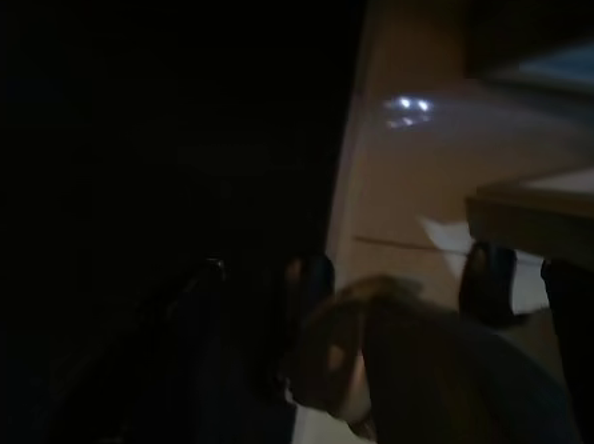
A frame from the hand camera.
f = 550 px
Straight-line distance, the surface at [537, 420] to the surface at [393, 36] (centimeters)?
approx. 63.0 centimeters
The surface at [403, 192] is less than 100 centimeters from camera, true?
yes
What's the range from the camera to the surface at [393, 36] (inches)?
approx. 26.5 inches
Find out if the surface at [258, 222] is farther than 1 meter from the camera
no
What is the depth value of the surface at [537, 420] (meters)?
approx. 0.111 meters
